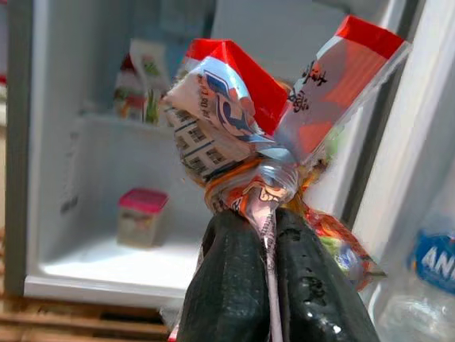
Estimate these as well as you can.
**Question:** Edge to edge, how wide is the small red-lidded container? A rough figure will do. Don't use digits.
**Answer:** Six centimetres.

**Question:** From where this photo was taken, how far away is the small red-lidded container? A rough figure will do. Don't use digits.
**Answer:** Forty-five centimetres.

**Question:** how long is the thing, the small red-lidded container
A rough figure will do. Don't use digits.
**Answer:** Nine centimetres.

